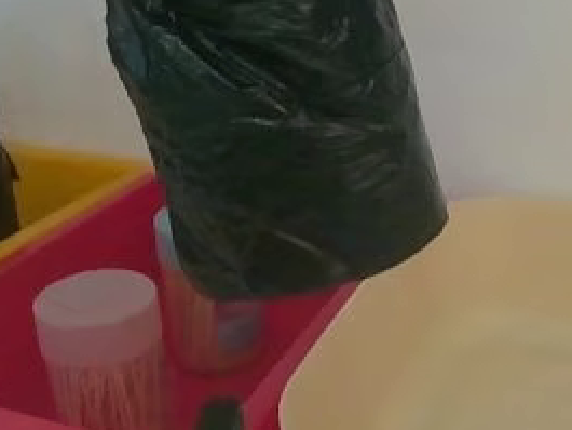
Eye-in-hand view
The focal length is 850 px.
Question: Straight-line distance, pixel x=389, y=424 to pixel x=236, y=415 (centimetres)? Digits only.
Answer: 25.0

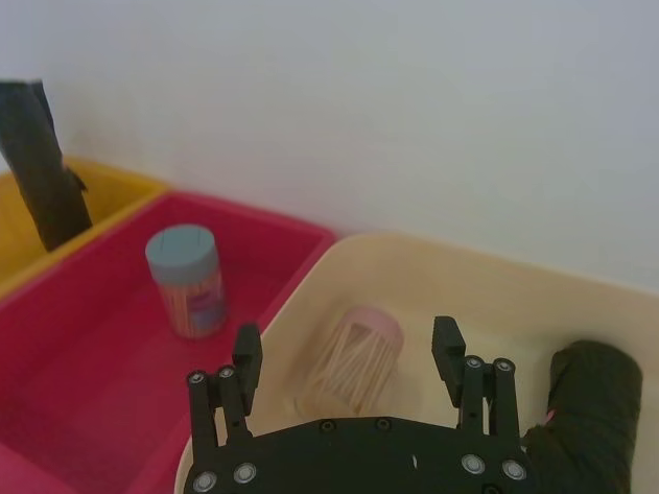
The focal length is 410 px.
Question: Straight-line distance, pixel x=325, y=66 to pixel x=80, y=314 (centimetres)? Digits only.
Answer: 26.6

